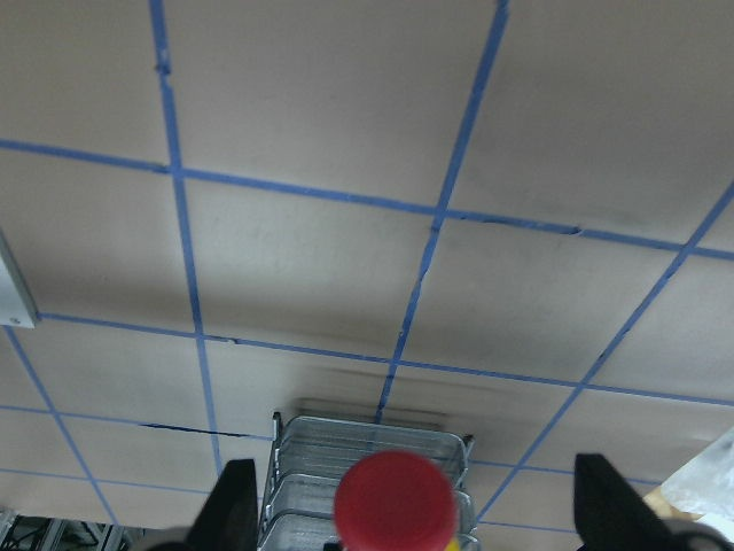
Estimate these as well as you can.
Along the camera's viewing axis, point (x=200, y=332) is 637 mm out.
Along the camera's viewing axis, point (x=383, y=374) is 679 mm out.
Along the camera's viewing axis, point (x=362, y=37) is 379 mm out.
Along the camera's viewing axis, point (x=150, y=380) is 718 mm out.
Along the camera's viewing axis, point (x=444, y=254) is 524 mm out.
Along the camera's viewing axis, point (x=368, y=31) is 376 mm out.
